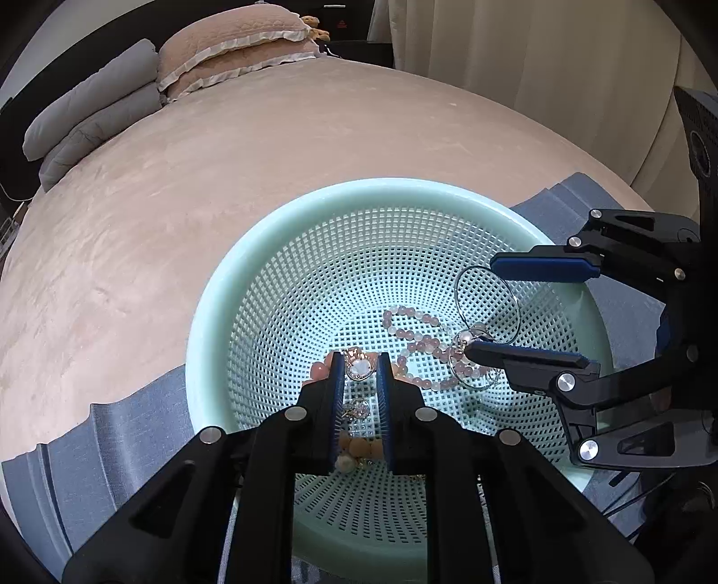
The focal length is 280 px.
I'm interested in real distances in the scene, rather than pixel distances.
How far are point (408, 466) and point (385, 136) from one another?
0.393 metres

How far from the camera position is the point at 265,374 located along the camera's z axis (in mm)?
142

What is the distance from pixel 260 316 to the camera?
0.142m

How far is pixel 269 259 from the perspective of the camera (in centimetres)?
14.2

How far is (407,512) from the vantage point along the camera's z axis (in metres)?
0.105

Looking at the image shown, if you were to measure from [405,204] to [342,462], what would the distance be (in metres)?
0.160

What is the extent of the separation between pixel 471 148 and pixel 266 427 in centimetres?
41.7

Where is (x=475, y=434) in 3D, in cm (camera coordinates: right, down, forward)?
(3.6, 4.4, 7.2)

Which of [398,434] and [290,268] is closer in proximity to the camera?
[398,434]

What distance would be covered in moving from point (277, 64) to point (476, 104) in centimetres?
83.6

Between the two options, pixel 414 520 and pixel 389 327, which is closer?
pixel 414 520

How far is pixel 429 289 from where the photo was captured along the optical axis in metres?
0.202

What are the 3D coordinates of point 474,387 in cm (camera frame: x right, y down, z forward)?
(7.4, 6.1, 16.0)

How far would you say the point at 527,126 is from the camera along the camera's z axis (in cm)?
46.2

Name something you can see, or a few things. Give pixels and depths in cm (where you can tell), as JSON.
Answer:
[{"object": "silver charm", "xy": [359, 369], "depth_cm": 16.6}, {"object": "mint green mesh basket", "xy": [215, 314]}, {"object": "pink bead bracelet", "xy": [417, 346]}, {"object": "large silver hoop", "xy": [456, 294]}, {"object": "blue-grey cloth", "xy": [112, 440]}, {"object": "pink bedcover", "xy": [224, 179], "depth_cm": 29.4}]

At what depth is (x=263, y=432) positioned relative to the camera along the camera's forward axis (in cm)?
6.8

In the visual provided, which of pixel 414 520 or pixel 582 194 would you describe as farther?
pixel 582 194

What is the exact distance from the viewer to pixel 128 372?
15.7cm
